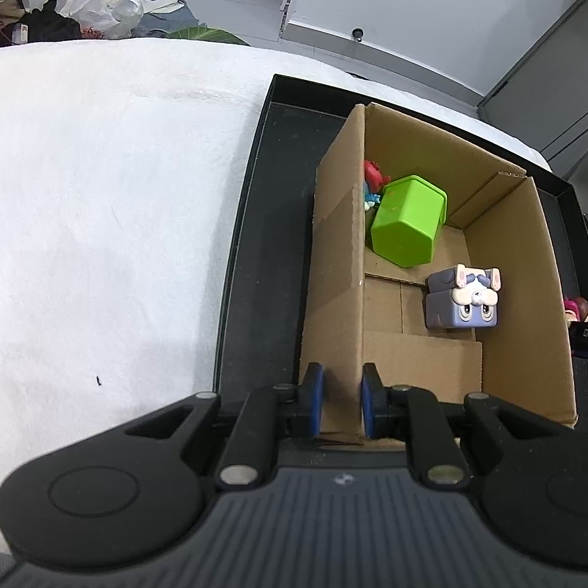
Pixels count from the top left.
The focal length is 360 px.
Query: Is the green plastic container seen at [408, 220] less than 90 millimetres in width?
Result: Yes.
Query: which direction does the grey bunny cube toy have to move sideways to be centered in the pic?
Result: Left.
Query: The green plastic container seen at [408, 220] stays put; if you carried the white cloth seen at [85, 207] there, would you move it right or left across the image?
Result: Right.
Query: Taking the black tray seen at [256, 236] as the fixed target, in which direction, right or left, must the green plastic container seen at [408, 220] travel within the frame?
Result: Left.
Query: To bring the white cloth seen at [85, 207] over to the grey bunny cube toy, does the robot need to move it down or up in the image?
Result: Down.
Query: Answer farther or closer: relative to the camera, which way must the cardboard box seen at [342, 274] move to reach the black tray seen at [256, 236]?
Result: Farther.
